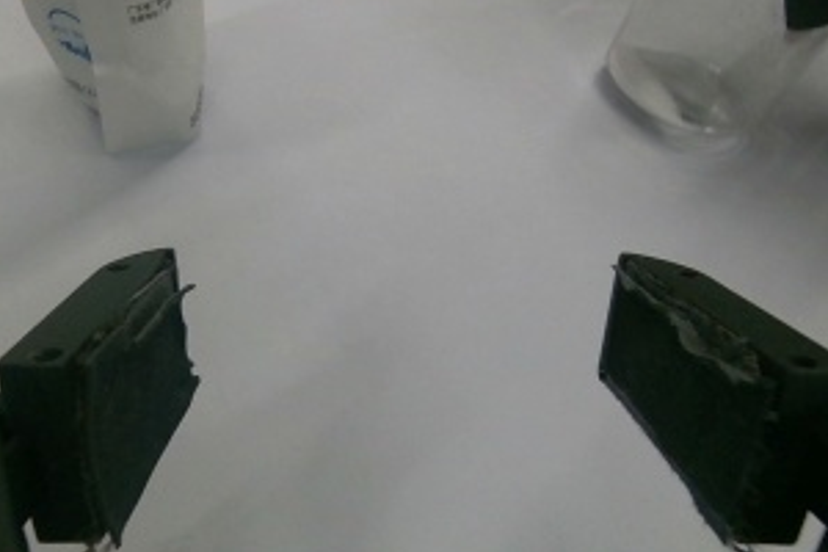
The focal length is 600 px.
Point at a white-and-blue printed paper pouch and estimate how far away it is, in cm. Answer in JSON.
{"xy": [122, 48], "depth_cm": 17.5}
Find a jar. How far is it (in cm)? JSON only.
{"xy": [707, 56], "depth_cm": 24.6}
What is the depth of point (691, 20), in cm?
24.3
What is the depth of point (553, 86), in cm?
29.1
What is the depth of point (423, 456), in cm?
16.9
